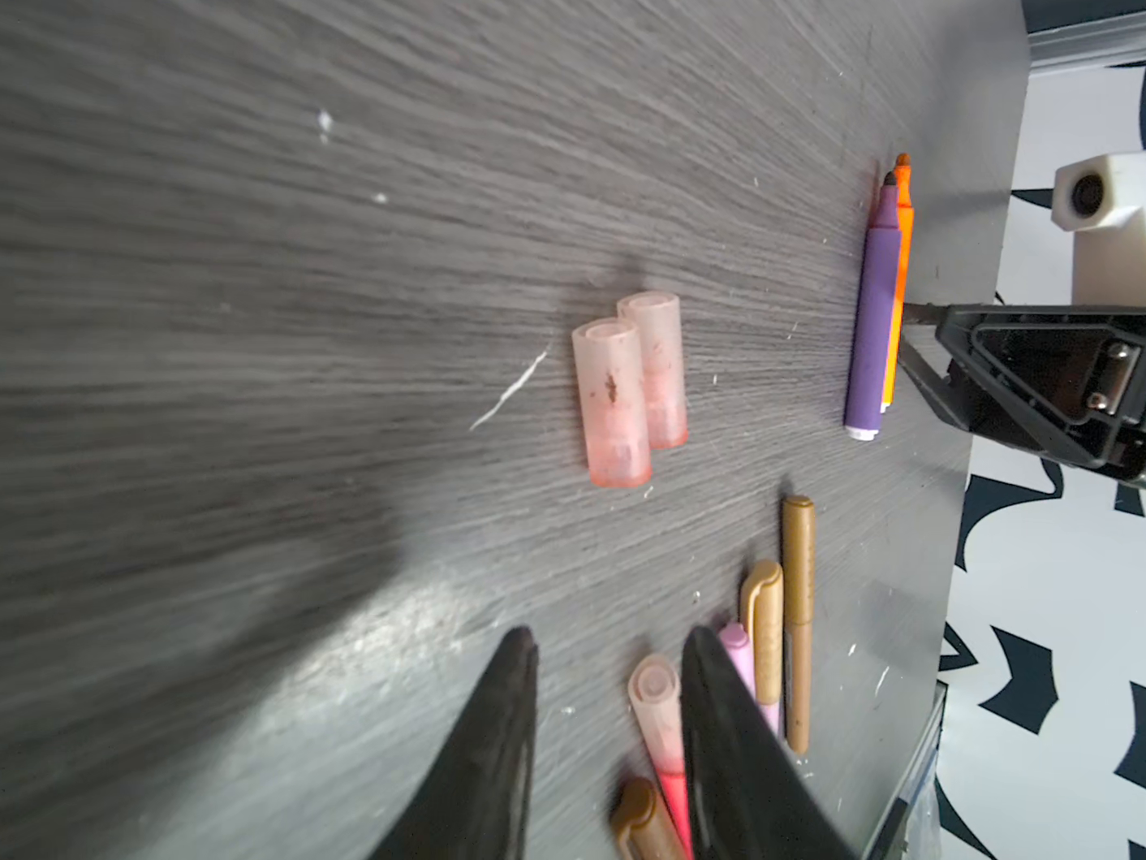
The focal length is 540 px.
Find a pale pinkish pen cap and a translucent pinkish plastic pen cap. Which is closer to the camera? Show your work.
Pale pinkish pen cap: at (653, 683), depth ≈ 16.4 cm
Translucent pinkish plastic pen cap: at (610, 375), depth ≈ 12.1 cm
Depths: 12.1 < 16.4
Closer: translucent pinkish plastic pen cap
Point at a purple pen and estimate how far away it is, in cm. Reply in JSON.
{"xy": [881, 257], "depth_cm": 26.3}
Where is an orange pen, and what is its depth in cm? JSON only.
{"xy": [902, 162], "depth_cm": 27.5}
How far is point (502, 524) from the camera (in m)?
0.12
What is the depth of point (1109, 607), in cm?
59.5
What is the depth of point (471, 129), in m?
0.10
